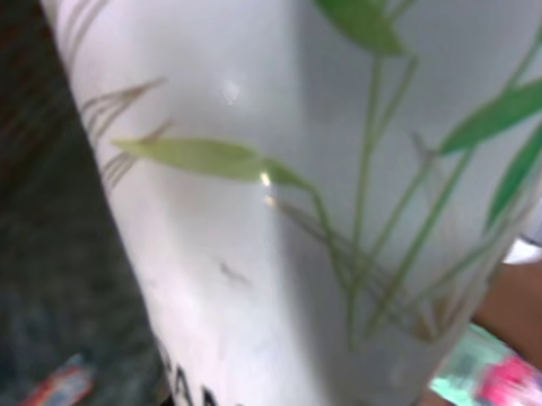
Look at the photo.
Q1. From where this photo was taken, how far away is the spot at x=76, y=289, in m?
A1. The spot at x=76, y=289 sits about 0.372 m away.

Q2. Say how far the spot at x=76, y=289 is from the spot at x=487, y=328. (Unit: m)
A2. 0.599 m

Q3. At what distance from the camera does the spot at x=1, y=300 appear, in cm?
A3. Somewhere near 35.0 cm.

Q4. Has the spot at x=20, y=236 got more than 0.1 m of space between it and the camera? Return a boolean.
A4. true

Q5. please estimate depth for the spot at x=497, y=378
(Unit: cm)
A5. Approximately 51.4 cm.

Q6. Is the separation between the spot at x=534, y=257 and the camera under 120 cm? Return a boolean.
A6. true

